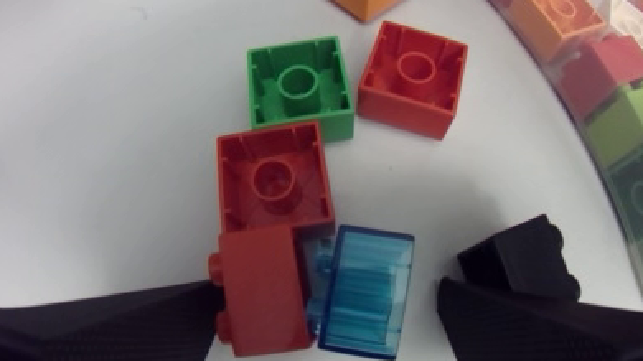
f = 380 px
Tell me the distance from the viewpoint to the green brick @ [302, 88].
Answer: Around 12.7 centimeters
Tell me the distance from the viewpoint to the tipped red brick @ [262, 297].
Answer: Around 8.7 centimeters
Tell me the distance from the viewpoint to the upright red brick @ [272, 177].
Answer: Around 11.3 centimeters
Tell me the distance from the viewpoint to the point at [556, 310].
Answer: Around 5.7 centimeters
